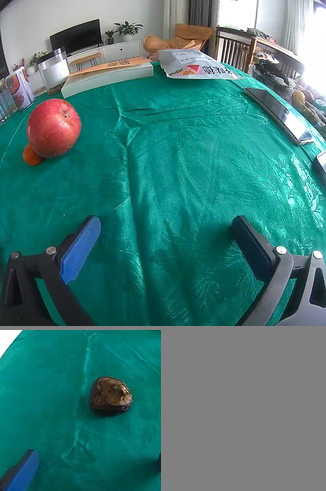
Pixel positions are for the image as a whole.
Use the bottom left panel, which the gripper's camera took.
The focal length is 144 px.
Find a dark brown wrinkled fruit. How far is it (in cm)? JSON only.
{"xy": [111, 399], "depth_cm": 12.4}
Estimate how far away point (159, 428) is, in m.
0.129
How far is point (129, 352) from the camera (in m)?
0.213
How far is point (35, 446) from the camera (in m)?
0.118
